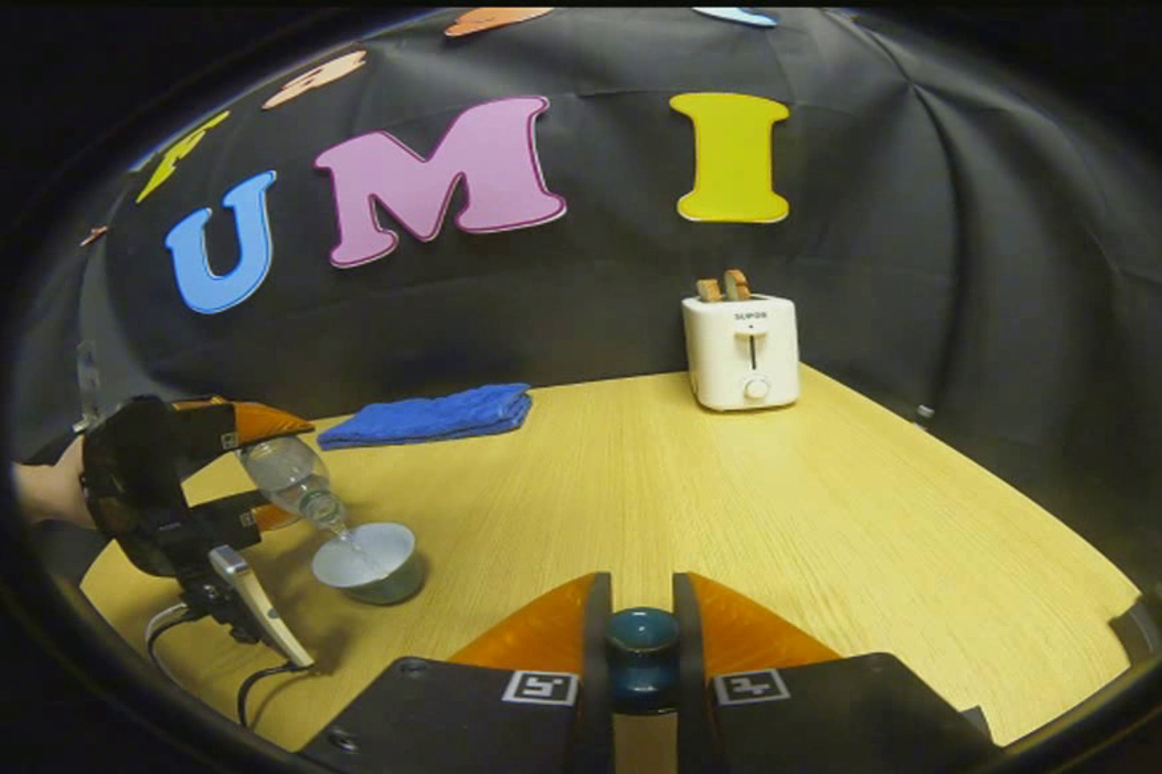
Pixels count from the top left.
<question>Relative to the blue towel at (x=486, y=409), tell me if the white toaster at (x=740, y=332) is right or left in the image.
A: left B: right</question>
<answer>B: right</answer>
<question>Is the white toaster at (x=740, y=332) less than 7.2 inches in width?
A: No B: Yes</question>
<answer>B: Yes</answer>
